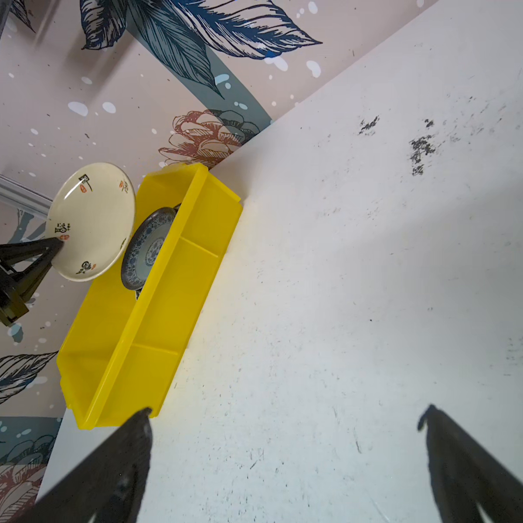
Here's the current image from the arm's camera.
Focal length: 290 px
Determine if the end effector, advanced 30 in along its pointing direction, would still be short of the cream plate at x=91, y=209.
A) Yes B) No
B
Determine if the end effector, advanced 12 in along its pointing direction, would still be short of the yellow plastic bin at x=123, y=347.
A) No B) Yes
A
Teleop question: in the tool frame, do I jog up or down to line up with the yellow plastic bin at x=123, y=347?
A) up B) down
B
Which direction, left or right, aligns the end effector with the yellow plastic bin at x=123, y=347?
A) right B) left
B
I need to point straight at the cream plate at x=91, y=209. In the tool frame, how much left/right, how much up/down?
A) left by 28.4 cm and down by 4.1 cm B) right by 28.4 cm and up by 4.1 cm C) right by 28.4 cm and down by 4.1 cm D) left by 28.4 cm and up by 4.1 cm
A
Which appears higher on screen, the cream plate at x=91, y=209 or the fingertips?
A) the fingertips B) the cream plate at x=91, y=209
B
